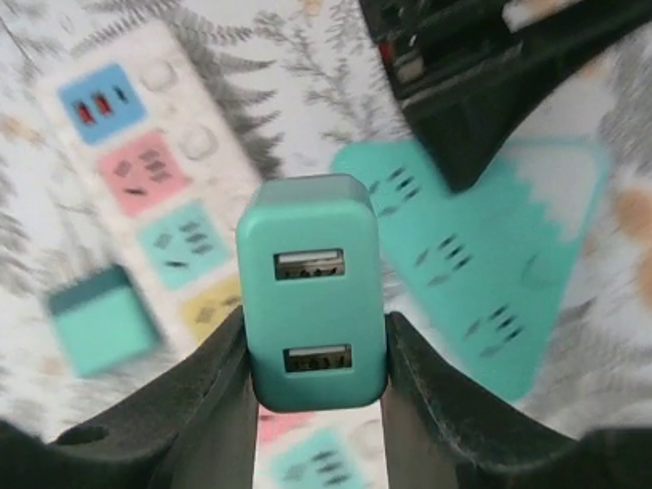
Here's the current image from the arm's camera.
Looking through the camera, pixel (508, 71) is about 9.0in away.
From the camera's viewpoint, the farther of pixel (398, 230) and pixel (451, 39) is pixel (398, 230).
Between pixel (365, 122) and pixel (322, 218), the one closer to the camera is pixel (322, 218).
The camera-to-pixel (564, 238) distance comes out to 11.8in.
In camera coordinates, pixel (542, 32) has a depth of 8.9in.
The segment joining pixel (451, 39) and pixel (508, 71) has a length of 1.0in.
